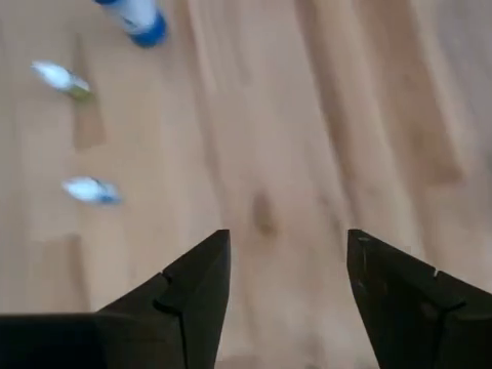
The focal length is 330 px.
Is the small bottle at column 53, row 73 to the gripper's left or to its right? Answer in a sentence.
Relative to the end effector, the small bottle at column 53, row 73 falls on the left.

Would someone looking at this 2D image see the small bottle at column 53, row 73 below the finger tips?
No.

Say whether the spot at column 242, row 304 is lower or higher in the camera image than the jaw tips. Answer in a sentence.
In the camera image, the spot at column 242, row 304 appears lower than the jaw tips.

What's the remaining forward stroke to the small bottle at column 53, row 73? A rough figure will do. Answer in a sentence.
The along-axis distance from the fingertips to the small bottle at column 53, row 73 works out to 17 centimetres.

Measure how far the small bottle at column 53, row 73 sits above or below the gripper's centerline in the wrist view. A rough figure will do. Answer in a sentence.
In the wrist camera image, the vertical offset of the small bottle at column 53, row 73 from the gripper's pointing line is 5 centimetres up.

